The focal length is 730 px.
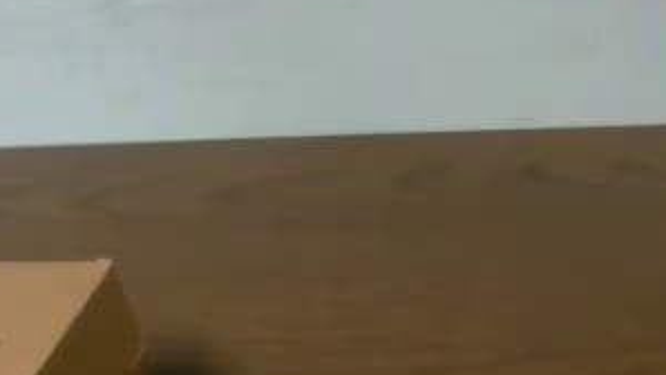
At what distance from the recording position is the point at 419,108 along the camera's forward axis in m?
0.601

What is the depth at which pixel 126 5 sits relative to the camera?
578 millimetres

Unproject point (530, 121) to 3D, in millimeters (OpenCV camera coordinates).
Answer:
(166, -55, 602)

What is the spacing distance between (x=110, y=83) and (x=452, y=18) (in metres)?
0.281

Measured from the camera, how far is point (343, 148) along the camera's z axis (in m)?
0.606

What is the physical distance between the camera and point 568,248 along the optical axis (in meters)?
0.446

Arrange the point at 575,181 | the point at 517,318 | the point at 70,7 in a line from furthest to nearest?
the point at 70,7
the point at 575,181
the point at 517,318

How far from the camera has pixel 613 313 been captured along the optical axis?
15.18 inches

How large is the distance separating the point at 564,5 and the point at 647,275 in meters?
0.239

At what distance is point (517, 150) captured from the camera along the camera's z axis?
579 millimetres

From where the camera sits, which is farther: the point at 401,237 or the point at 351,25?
the point at 351,25

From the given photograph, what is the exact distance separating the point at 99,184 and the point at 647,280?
0.404m

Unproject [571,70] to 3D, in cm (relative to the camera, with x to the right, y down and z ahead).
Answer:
(19.2, -9.4, 57.9)

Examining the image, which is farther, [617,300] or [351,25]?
[351,25]

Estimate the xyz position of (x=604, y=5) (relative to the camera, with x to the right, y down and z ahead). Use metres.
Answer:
(0.209, -0.140, 0.555)

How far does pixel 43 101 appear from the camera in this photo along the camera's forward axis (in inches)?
24.43

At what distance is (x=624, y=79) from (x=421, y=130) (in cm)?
16.9

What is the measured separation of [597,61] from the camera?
1.887ft

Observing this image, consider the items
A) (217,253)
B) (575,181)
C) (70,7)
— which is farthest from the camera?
(70,7)

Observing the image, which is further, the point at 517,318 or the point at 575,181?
the point at 575,181

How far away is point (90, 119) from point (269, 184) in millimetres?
178

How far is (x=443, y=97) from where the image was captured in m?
0.596

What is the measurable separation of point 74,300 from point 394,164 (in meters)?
0.346
